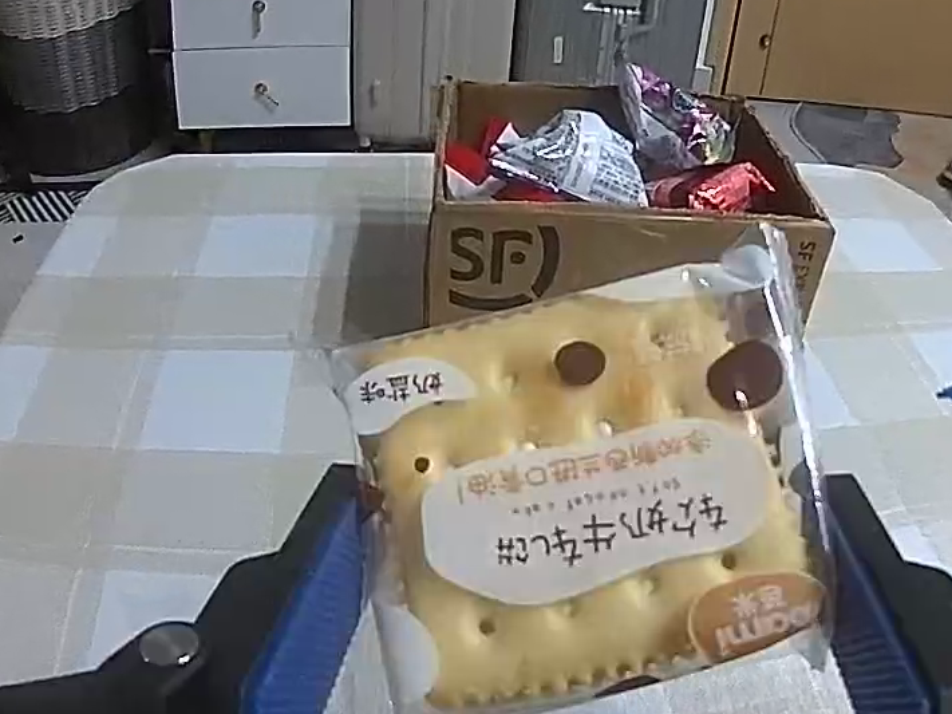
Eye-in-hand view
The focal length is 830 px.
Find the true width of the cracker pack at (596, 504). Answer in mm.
62 millimetres

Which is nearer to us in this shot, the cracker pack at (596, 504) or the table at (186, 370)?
the cracker pack

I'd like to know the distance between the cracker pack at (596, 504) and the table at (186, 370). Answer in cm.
45.3 centimetres

